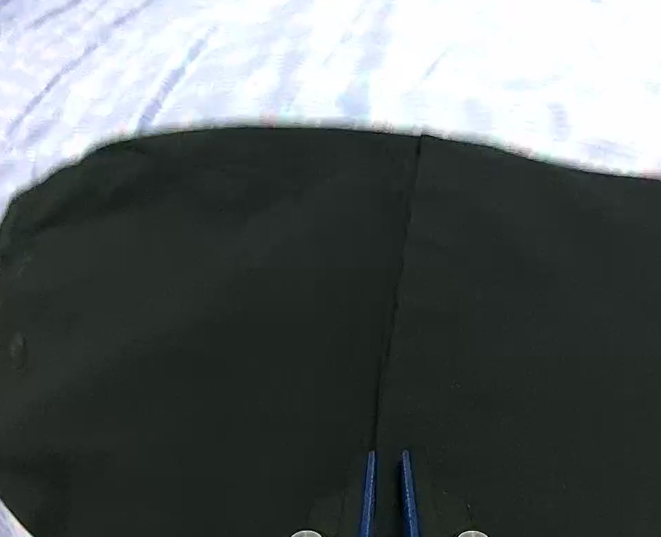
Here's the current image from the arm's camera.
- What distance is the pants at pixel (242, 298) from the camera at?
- The range from the camera to the pants at pixel (242, 298) is 188 mm.
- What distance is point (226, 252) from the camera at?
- The range from the camera to point (226, 252) is 206 mm.
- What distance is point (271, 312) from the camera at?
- The range from the camera to point (271, 312) is 181 mm.
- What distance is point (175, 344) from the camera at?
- The range from the camera to point (175, 344) is 183 mm.
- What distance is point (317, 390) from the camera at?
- The range from the camera to point (317, 390) is 156 mm.
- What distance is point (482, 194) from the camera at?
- The range from the camera to point (482, 194) is 188 mm.
